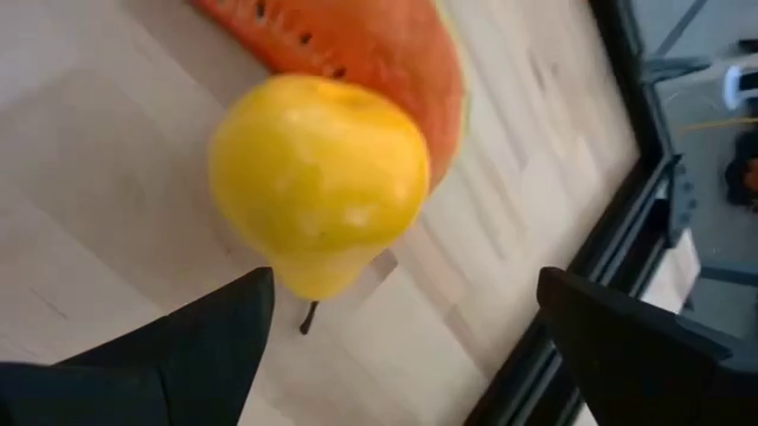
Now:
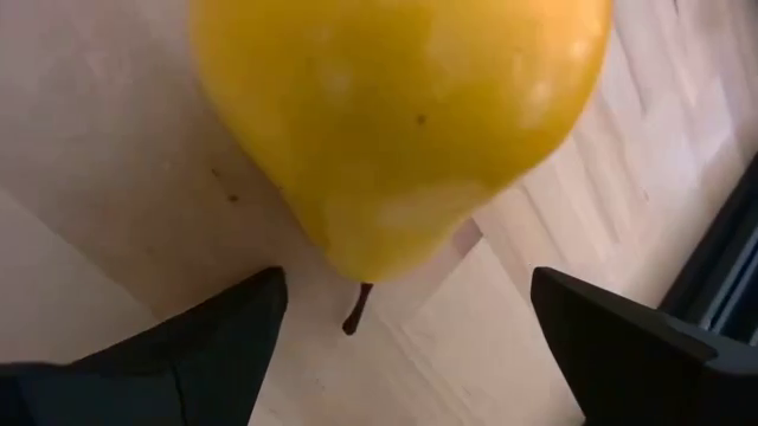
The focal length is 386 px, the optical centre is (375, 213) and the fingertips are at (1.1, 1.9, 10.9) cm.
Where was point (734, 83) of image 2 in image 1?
[597, 137]
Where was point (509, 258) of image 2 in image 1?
[419, 278]
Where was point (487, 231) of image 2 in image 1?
[401, 259]
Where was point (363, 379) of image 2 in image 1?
[314, 363]
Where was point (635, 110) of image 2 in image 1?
[513, 168]
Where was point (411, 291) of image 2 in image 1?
[346, 304]
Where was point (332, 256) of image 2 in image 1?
[291, 285]
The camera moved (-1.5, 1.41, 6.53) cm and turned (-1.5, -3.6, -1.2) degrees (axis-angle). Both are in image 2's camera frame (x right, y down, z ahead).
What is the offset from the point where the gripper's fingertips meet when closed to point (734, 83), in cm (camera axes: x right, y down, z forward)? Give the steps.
Same point in image 1: (597, 137)
Lens distortion: small
Without the rotation = (597, 137) rotated by (1.5, 3.6, 1.2) degrees = (634, 128)
Shift in x = 634 - 734 = -100 px
Pixels from centre = 634 - 375 = 259 px
Depth = (focal length × move right - pixels from centre × move ahead) / shift = (386 × (-1.5) - 259 × 6.53) / (-100) = (-579 - 1691.27) / (-100) = -2270.27 / (-100) = 22.7 cm
Right of the camera ≈ 21.3 cm
Down from the camera ≈ -7.7 cm
From the fingertips = (right, down, depth) - fingertips = (21.3, -7.7, 22.7) - (1.1, 1.9, 10.9) = (20.2, -9.6, 11.8) cm
Would closing now pinch that exact spot? no
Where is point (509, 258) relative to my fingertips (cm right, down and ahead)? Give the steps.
Same point in image 1: (419, 278)
Lens distortion: small
Without the rotation = (419, 278) rotated by (1.5, 3.6, 1.2) degrees = (442, 269)
Shift in x = 442 - 509 = -67 px
Pixels from centre = 442 - 375 = 67 px
Depth = (focal length × move right - pixels from centre × move ahead) / shift = (386 × (-1.5) - 67 × 6.53) / (-67) = (-579 - 437.51) / (-67) = -1016.51 / (-67) = 15.2 cm
Right of the camera = (x - centre x) × depth / focal length = (509 - 375) × 15.2 / 386 = 5.3 cm
Down from the camera = (y - centre y) × depth / focal length = (258 - 213) × 15.2 / 386 = 1.8 cm
From the fingertips = (right, down, depth) - fingertips = (5.3, 1.8, 15.2) - (1.1, 1.9, 10.9) = (4.2, -0.1, 4.3) cm
Would closing now pinch that exact spot? no
